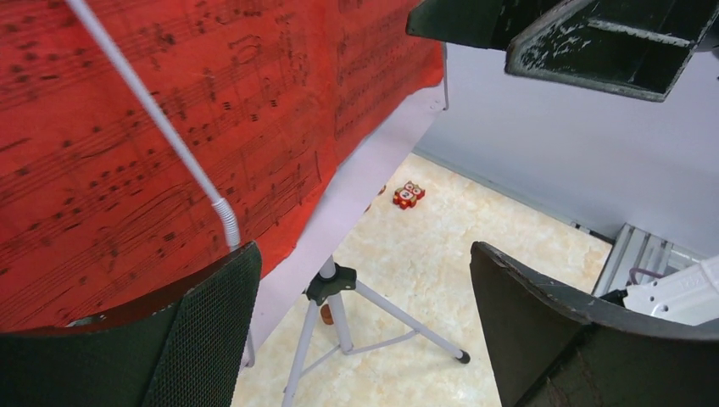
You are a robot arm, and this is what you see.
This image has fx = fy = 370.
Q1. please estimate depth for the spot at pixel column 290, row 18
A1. 16.5 centimeters

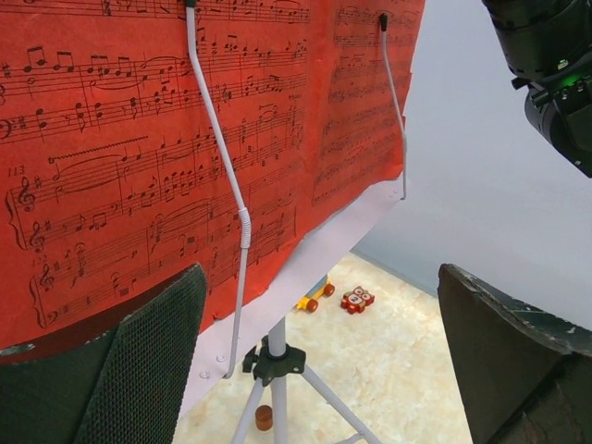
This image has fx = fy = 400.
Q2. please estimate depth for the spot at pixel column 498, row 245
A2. 82.6 centimeters

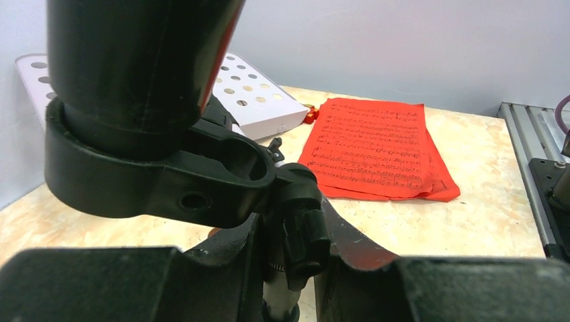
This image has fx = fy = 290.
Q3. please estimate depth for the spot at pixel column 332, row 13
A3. 65.3 centimeters

